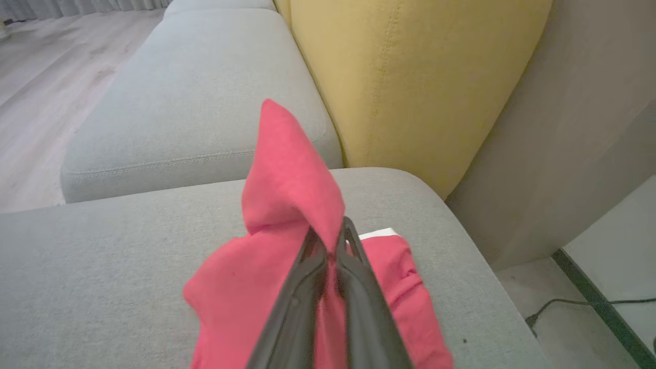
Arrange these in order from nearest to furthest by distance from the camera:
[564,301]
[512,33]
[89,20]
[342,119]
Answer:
1. [512,33]
2. [342,119]
3. [564,301]
4. [89,20]

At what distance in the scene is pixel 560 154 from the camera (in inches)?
17.29

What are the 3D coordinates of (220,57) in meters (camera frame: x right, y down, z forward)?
(-0.302, -0.413, 0.696)

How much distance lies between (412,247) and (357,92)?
0.312 meters

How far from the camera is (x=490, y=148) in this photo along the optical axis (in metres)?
0.564

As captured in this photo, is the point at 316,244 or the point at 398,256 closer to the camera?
the point at 316,244

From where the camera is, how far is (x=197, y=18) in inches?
38.34

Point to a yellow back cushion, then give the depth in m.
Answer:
(410,86), 0.408 m

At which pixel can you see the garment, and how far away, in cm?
[287, 204], 10.2 cm

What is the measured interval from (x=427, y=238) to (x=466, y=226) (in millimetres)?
450

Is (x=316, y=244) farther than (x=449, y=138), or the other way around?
(x=449, y=138)

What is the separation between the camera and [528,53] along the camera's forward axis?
40.7cm

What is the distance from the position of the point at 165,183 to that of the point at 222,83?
28.4 centimetres

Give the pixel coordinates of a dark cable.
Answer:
(559, 301)

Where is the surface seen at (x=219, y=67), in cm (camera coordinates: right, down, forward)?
(-28.2, -35.3, 64.2)

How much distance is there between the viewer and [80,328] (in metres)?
0.218

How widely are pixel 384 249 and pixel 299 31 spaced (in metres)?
1.038

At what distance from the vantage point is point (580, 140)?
0.406 meters

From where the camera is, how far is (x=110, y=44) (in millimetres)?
1821

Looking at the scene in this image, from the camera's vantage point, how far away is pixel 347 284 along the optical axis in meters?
0.073
